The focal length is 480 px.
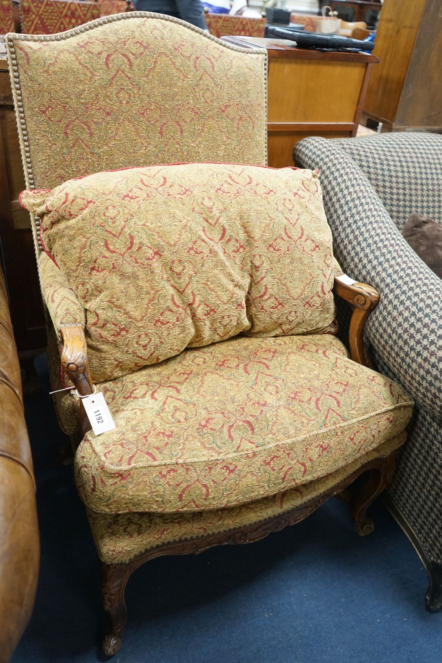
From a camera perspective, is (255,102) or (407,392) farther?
(255,102)

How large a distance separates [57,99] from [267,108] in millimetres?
731

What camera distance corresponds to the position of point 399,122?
6.91 ft

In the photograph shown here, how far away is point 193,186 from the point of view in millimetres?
984

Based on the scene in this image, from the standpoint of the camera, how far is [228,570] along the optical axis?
1.13m

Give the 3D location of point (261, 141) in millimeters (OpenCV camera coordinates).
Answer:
(109, -513, 1294)

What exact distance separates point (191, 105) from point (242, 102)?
14 centimetres

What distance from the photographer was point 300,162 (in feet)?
4.59

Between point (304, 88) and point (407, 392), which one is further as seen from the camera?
point (304, 88)

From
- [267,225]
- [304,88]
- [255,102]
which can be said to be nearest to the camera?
[267,225]

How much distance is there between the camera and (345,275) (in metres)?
1.16

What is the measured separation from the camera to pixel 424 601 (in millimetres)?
1117

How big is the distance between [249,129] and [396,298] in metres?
0.59

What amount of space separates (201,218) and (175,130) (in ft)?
1.09

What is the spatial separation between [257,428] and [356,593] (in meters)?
0.56

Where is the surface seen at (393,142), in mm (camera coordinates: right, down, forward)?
(510, -559, 1413)

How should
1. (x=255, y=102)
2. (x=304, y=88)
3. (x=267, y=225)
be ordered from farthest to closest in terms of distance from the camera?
(x=304, y=88) > (x=255, y=102) > (x=267, y=225)

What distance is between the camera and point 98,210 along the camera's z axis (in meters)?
0.90

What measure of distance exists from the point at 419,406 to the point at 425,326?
20 centimetres

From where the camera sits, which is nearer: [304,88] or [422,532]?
[422,532]

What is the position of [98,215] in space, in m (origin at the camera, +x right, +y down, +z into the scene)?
(-0.23, -0.22, 0.90)

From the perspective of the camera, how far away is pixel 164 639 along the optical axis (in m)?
0.99

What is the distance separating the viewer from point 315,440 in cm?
89
